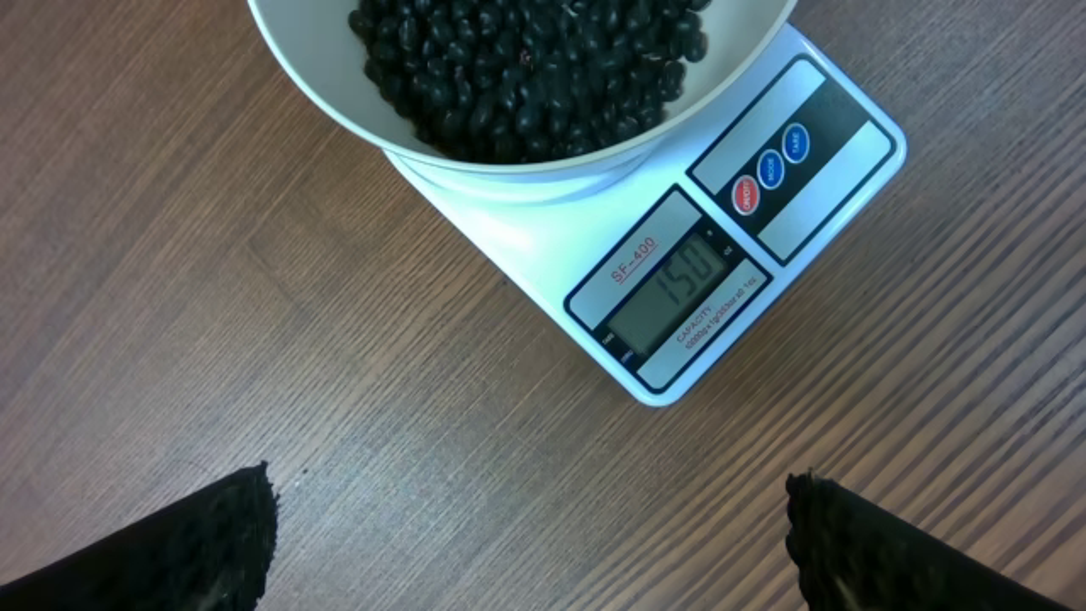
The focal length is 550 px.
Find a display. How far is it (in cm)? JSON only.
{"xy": [672, 291], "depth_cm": 22.3}
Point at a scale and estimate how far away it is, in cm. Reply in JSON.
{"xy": [654, 262], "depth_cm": 22.3}
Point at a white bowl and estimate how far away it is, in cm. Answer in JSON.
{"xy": [318, 50], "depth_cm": 17.7}
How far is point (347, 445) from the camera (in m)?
0.25
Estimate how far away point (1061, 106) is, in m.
0.23
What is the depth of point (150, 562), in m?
0.07
